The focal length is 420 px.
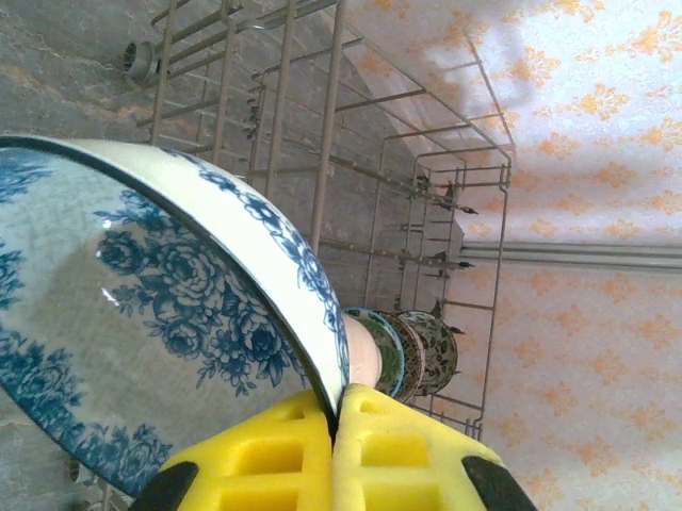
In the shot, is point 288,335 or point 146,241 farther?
point 146,241

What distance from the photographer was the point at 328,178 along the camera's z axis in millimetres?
560

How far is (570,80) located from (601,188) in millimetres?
217

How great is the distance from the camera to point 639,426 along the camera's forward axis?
624mm

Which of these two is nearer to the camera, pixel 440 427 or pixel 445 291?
pixel 440 427

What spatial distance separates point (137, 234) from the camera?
0.135 metres

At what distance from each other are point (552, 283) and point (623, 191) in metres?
0.235

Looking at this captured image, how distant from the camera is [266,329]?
13.8 centimetres

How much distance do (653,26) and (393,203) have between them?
1.234 ft

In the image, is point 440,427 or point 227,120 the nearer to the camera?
point 440,427

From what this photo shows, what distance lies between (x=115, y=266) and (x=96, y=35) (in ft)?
0.973

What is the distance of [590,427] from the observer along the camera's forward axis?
65.7 centimetres

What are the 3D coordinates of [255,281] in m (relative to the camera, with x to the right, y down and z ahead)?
(-0.014, 0.005, 0.075)

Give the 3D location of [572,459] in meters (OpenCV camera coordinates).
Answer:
(0.371, 0.318, 0.651)

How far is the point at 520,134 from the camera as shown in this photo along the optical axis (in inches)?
23.67

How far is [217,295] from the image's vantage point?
143 mm

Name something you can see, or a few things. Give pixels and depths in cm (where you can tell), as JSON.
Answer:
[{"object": "blue-and-white floral bowl", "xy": [160, 309], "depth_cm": 14.8}, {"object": "dish rack", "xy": [320, 128]}]

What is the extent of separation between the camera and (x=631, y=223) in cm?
67.7
